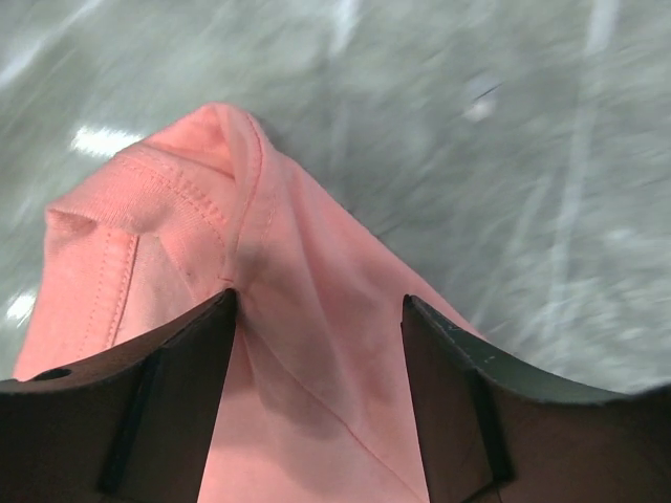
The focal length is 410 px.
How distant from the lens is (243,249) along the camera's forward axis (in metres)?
0.146

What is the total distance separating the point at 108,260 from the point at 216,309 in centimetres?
4.8

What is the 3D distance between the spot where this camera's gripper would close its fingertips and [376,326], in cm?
3.1

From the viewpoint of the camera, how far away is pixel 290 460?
18.3 cm

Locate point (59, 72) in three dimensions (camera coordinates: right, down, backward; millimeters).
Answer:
(-88, -58, -130)

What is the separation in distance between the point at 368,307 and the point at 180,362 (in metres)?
0.083

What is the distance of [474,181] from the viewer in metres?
0.161

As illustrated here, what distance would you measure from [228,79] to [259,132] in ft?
0.072

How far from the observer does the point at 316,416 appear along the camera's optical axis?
0.571ft

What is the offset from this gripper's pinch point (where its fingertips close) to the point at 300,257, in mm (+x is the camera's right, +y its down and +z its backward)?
(-7, -17, -3)

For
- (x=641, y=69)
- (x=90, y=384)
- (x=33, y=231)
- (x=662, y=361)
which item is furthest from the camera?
(x=662, y=361)

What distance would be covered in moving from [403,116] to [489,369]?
101mm

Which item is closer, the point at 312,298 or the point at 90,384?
the point at 90,384

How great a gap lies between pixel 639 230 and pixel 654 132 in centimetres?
4.1

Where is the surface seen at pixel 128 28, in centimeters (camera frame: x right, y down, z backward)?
(-6.6, -7.3, -13.1)

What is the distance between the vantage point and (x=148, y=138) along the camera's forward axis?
0.447 feet

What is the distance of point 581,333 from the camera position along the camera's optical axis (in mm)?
184

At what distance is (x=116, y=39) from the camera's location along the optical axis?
13.1 centimetres

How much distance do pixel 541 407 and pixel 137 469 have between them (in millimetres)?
73

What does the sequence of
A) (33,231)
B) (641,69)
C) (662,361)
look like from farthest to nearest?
(662,361) > (641,69) > (33,231)

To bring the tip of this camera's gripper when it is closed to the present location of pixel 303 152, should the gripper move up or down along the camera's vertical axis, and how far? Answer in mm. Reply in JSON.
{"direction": "up", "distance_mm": 54}

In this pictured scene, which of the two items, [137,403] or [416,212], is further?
[416,212]

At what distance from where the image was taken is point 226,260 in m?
0.147

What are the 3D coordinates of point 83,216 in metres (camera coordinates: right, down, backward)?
(-0.084, -0.013, -0.136)

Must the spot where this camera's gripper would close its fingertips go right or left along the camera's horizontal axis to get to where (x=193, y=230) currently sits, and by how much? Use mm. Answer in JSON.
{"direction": "left", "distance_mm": 44}

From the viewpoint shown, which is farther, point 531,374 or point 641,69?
point 641,69

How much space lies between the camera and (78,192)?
0.440ft
